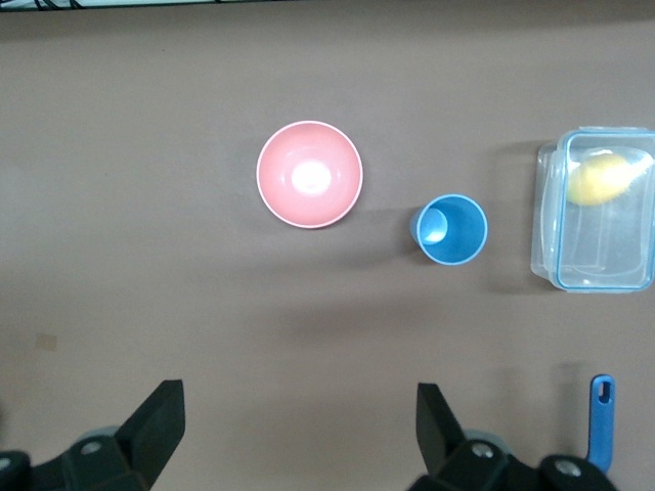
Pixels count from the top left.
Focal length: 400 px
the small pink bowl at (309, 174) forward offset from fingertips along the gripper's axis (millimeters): 399
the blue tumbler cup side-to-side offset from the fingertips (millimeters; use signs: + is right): 183
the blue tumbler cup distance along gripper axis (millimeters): 394
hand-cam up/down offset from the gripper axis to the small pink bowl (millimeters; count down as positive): -115
